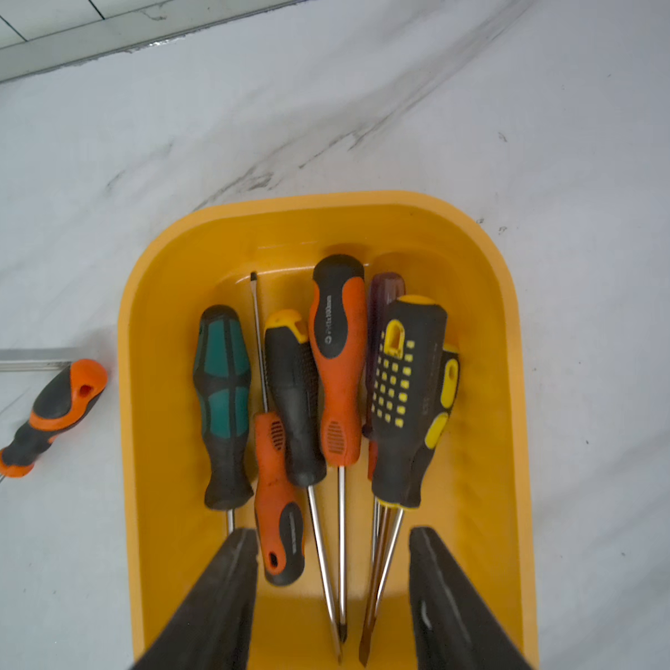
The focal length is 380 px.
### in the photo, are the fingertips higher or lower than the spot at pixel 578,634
In the photo, the fingertips appear higher than the spot at pixel 578,634.

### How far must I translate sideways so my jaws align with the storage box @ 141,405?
Probably 8.6 cm to the left.

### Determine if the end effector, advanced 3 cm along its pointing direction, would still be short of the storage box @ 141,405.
Yes.

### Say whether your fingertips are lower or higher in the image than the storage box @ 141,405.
The fingertips are lower in the image.

